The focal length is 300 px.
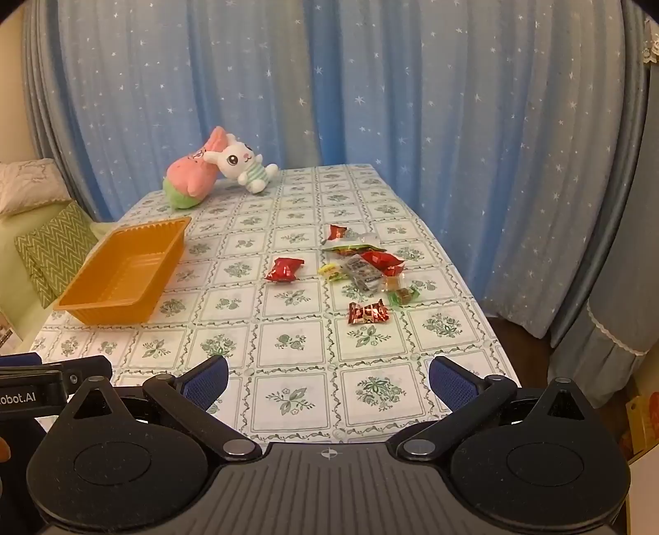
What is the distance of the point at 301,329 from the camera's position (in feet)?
1.353

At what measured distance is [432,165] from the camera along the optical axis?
0.964 meters

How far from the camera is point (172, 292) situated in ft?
1.614

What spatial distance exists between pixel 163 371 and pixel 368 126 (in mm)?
919

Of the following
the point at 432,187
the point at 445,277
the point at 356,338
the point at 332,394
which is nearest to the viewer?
the point at 332,394

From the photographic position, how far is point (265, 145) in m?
1.015

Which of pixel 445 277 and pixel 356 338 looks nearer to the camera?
pixel 356 338

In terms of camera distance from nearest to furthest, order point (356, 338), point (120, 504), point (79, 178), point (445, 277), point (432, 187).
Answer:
point (120, 504)
point (356, 338)
point (445, 277)
point (432, 187)
point (79, 178)

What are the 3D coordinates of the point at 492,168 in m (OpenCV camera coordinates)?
(0.540, -0.383, 0.861)

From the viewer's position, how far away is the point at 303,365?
0.365m

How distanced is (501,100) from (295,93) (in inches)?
25.67

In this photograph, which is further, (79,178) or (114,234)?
(79,178)

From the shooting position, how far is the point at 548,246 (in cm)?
103.4

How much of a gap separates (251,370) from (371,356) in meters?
0.149

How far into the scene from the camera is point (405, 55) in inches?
30.07

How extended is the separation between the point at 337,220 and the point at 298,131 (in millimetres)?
448

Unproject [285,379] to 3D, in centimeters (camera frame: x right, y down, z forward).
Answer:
(-5.0, 11.1, 35.0)

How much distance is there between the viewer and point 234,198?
791 mm

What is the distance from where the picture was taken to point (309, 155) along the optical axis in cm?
94.2

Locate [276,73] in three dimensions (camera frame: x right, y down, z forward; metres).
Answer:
(-0.164, -0.675, 0.807)

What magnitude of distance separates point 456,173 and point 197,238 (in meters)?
0.842

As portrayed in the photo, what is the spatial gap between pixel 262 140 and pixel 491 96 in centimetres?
79.5
